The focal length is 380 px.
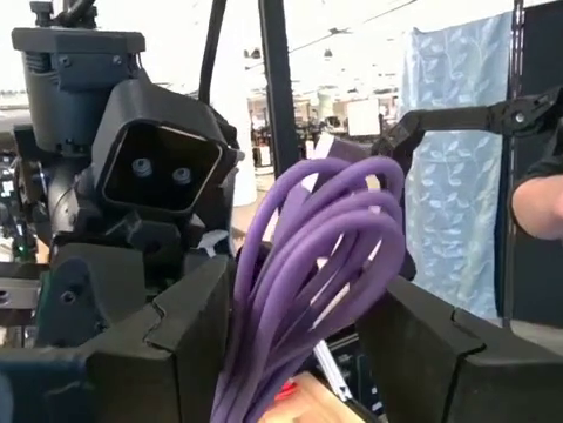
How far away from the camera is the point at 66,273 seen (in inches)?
5.15

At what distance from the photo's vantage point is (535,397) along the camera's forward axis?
0.154ft

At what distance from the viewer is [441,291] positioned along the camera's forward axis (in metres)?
2.636

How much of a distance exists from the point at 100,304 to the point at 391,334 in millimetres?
101

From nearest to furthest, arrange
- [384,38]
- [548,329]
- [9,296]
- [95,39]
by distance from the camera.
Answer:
1. [9,296]
2. [95,39]
3. [548,329]
4. [384,38]

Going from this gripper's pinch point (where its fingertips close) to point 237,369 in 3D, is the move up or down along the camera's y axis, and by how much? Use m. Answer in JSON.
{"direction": "down", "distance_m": 0.019}

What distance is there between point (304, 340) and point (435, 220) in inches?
104.51

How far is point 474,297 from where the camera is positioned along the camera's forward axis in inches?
98.49

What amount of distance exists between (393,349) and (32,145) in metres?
0.211

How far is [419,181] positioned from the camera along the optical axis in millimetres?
2558

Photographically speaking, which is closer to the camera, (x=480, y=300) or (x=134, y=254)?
(x=134, y=254)

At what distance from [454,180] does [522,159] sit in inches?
14.50

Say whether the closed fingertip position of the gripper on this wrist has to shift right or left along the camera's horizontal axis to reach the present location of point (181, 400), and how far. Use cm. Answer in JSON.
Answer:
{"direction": "left", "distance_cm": 1.9}

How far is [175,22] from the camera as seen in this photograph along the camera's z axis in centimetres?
431.6

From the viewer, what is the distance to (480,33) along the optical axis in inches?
84.04

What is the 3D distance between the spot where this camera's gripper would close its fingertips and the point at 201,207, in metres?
0.088

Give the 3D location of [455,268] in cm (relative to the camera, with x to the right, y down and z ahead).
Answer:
(113.1, 37.2, 253.9)

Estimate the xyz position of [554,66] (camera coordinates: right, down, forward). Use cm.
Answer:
(136.4, -72.7, 198.2)

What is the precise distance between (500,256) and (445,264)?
0.328 m

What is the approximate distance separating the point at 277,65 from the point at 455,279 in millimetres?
2351

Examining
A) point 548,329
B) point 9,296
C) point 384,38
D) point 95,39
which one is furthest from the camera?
point 384,38

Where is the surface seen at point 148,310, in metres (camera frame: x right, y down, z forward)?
(-0.025, 0.019, 0.070)

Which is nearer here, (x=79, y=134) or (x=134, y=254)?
(x=134, y=254)

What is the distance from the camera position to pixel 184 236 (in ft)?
0.607

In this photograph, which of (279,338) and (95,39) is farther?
(95,39)

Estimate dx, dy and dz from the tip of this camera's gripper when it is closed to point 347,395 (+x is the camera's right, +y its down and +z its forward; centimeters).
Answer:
(11.4, 30.9, 57.3)

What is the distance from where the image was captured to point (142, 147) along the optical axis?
0.487 feet
